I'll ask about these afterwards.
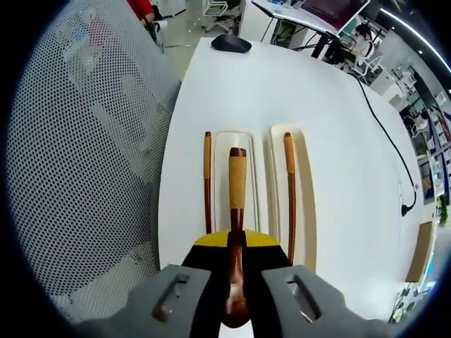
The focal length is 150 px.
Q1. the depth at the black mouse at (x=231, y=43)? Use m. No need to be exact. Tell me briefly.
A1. Around 0.27 m.

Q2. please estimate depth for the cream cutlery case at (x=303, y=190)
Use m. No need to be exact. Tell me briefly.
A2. That's 0.18 m.

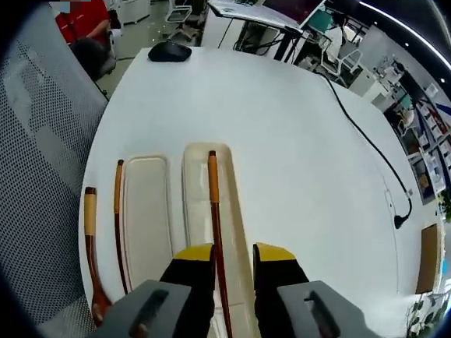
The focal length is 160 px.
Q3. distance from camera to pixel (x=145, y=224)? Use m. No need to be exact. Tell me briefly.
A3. Approximately 0.15 m.

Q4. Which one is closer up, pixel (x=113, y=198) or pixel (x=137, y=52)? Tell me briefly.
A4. Pixel (x=113, y=198) is closer to the camera.

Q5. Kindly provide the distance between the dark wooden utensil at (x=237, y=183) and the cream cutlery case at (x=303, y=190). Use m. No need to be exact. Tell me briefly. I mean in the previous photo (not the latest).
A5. It comes to 0.11 m.

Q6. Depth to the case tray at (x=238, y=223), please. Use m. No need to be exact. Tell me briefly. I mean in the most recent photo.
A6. 0.16 m.

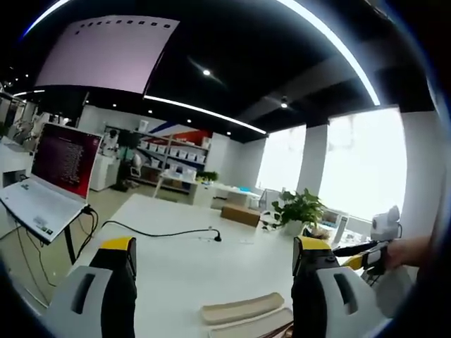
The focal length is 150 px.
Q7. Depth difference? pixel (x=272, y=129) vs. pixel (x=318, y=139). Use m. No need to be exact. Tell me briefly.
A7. Pixel (x=272, y=129) is 1.96 m farther back.

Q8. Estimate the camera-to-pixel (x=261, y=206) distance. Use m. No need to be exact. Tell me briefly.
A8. Roughly 3.23 m.

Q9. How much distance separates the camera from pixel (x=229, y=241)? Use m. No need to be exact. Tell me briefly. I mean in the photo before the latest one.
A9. Pixel (x=229, y=241) sits about 0.16 m away.

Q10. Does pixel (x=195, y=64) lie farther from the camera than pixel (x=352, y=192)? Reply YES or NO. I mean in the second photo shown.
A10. YES.

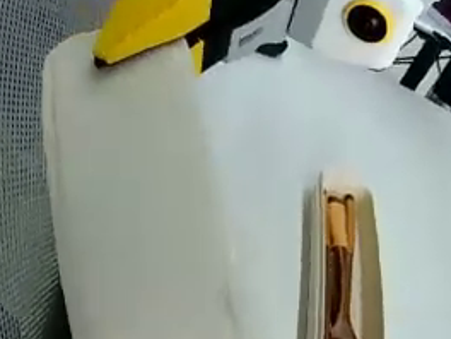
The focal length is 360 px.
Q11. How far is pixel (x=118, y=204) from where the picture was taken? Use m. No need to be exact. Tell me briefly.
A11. Approximately 0.10 m.

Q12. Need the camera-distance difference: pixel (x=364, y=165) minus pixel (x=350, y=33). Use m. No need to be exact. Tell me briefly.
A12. Estimated 0.19 m.

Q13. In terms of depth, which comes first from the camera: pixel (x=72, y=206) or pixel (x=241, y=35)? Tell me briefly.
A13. Should be pixel (x=72, y=206).

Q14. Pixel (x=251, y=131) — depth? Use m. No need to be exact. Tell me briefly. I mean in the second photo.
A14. Approximately 0.24 m.

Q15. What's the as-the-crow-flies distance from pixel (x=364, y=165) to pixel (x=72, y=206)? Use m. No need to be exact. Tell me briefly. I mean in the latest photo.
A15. roughly 0.32 m

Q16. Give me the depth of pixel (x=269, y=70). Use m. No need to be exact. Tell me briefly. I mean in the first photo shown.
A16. About 0.28 m from the camera.

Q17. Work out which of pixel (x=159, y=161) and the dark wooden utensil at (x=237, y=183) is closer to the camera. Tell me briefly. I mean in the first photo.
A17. It looks like the dark wooden utensil at (x=237, y=183) is nearer.

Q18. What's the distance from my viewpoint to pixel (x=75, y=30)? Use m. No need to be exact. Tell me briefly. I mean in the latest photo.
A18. About 0.22 m.

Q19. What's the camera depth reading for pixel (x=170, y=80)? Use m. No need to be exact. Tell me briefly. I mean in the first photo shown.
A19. 0.21 m or so.

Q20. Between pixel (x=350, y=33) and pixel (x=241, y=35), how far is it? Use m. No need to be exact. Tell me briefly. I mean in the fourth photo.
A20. Looks like 0.06 m.

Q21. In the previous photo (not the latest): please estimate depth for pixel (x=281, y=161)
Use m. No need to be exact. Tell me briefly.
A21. That's 4.64 m.

